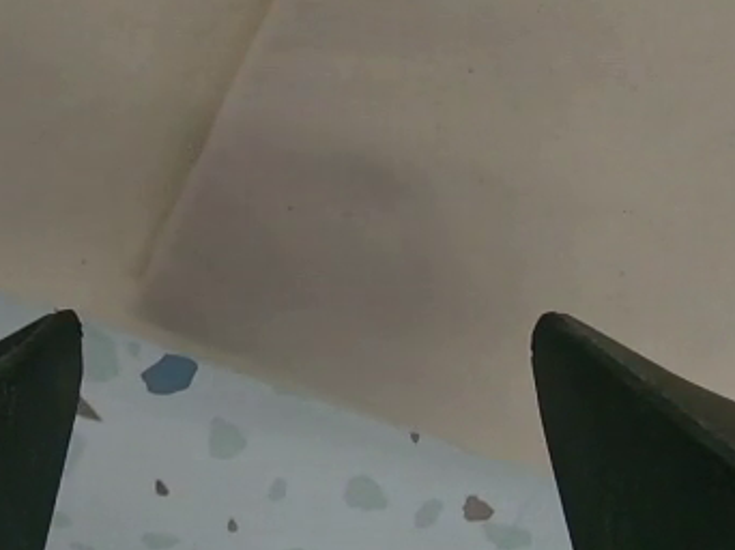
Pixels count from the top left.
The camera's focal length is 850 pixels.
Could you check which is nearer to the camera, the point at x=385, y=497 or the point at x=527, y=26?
point at x=527, y=26
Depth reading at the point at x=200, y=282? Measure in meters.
0.179
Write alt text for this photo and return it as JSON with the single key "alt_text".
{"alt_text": "Two dark gripper fingers above a plain beige sheet-like material with a fold or seam, next to a pale surface with a terrazzo-style pattern."}
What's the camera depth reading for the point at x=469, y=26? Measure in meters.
0.163
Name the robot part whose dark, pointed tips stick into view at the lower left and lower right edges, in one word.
Gripper
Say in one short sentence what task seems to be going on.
A gripper with open fingers seems to be approaching or handling a beige, sheet-like material, though the exact task isn't clear.
